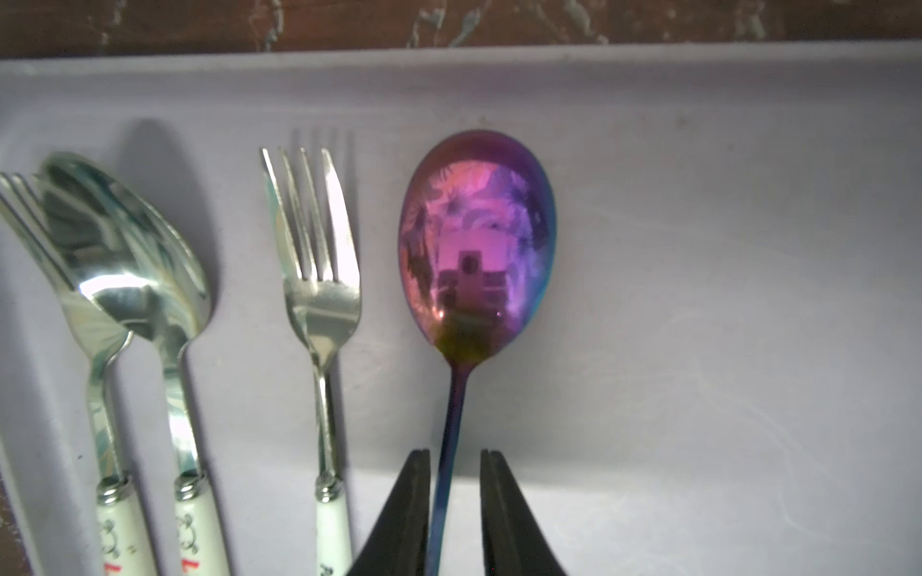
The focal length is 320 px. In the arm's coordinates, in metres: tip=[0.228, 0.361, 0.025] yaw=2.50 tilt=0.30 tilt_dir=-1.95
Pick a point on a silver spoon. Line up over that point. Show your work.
Silver spoon: at (129, 250)
Going straight down, the gripper lands at: (457, 447)
Offset right in the picture ~ -0.084 m
Offset up in the picture ~ 0.059 m
Picture right, in the arm's axes = (cos(yaw), sin(yaw)) = (cos(2.50), sin(2.50)) = (-0.801, 0.598)
Picture up, in the arm's axes = (-sin(yaw), cos(yaw)) = (-0.598, -0.801)
Move = offset right * picture right + offset up * picture up = -0.084 * (-0.801, 0.598) + 0.059 * (-0.598, -0.801) = (0.032, -0.097) m
New position = tip + move = (0.228, 0.361) + (0.032, -0.097) = (0.260, 0.264) m
Length of the move = sqrt(0.032**2 + (-0.097)**2) = 0.102 m
Lined up before moving (within 0.02 m)? 0.102 >= 0.02, so no
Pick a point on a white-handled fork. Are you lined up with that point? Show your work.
White-handled fork: at (320, 280)
Going straight down, the gripper lands at: (457, 447)
Offset right in the picture ~ -0.042 m
Offset up in the picture ~ 0.050 m
Picture right, in the arm's axes = (cos(yaw), sin(yaw)) = (cos(2.50), sin(2.50)) = (-0.801, 0.598)
Picture up, in the arm's axes = (-sin(yaw), cos(yaw)) = (-0.598, -0.801)
Move = offset right * picture right + offset up * picture up = -0.042 * (-0.801, 0.598) + 0.050 * (-0.598, -0.801) = (0.004, -0.065) m
New position = tip + move = (0.228, 0.361) + (0.004, -0.065) = (0.232, 0.296) m
Length of the move = sqrt(0.004**2 + (-0.065)**2) = 0.065 m
Lined up (within 0.02 m)? 0.065 >= 0.02, so no
